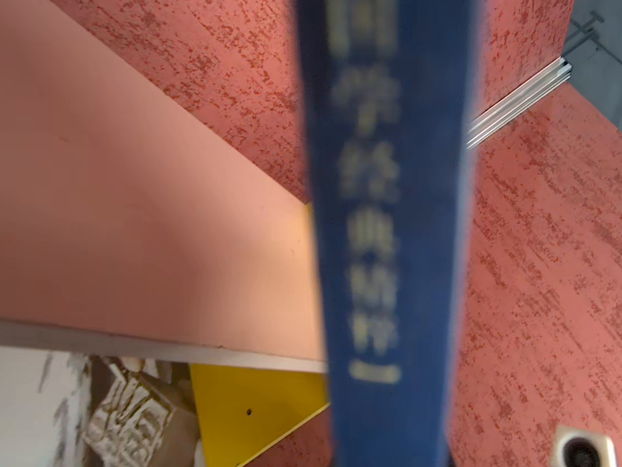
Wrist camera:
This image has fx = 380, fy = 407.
[request] I'm wondering how far the spot at pixel column 44, row 240 is from the spot at pixel column 490, row 253. Report lengths in m.
[reply] Approximately 0.673 meters.
[request] please estimate depth for the spot at pixel column 44, row 240
Report lengths in m.
[reply] Approximately 0.154 meters.
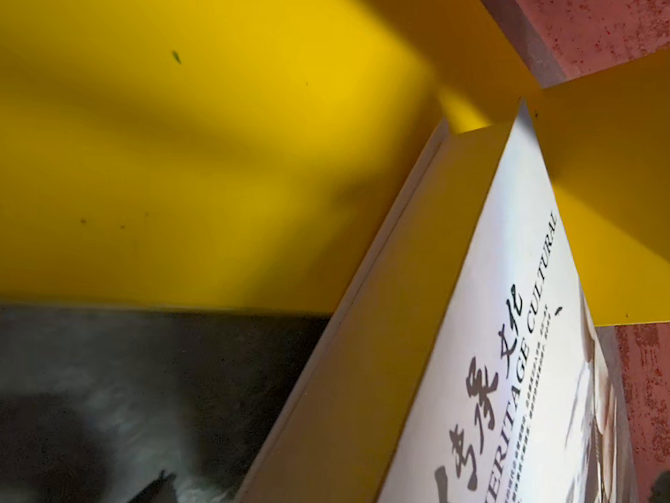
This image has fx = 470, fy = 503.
[request] I'm wondering how far the spot at pixel column 384, row 279 is from the spot at pixel column 100, row 339. Report lengths in m.
[reply] Approximately 0.077 meters.
[request] please estimate depth for the spot at pixel column 100, row 339
Report lengths in m.
[reply] Approximately 0.114 meters.
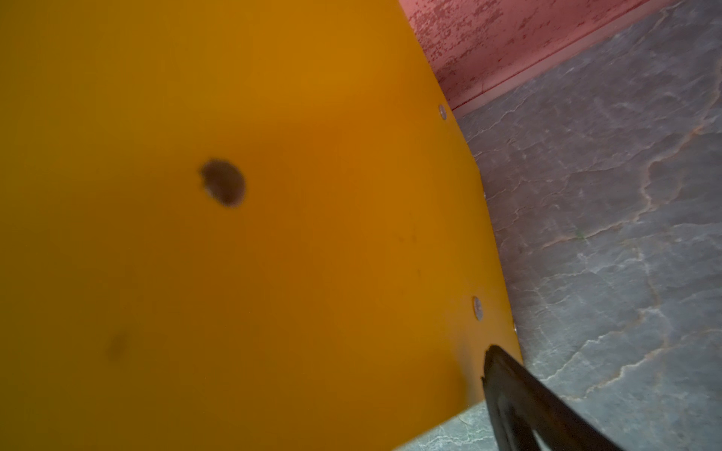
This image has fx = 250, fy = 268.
[request] I'm wondering how far the spot at pixel column 556, row 261 is from the spot at pixel column 459, row 70. Report lengths in m.
[reply] Approximately 0.239 meters.
[request] please estimate depth for the spot at pixel column 618, row 80
Report lengths in m.
[reply] Approximately 0.246 meters.
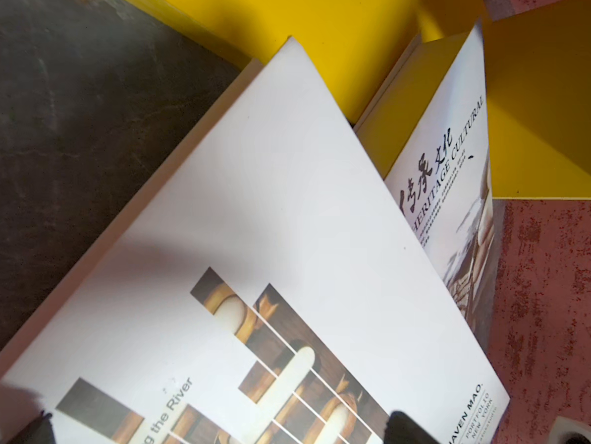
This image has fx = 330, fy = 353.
[request] I'm wondering how far the spot at pixel column 424, row 15 is from the spot at pixel column 414, row 124. Report lengths in m.
[reply] Approximately 0.151 meters.
[request] please estimate depth for the spot at pixel column 424, row 15
Report lengths in m.
[reply] Approximately 0.319 meters.
